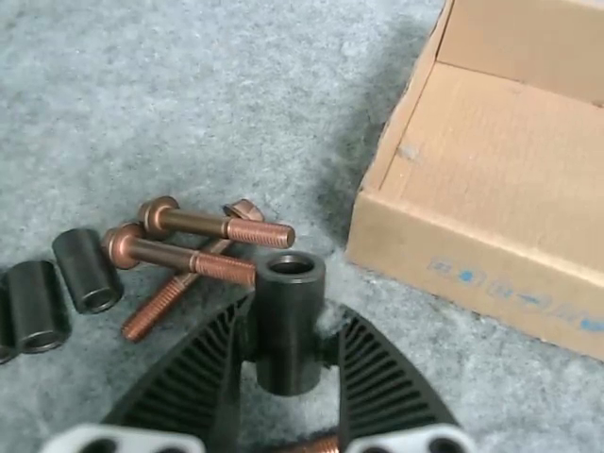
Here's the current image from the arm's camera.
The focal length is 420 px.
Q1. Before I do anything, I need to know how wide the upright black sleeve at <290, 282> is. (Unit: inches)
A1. Roughly 0.7 in

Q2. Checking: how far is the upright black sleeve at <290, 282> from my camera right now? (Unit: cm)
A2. Roughly 11.0 cm

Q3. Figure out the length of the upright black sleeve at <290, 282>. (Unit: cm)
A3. Roughly 4.0 cm

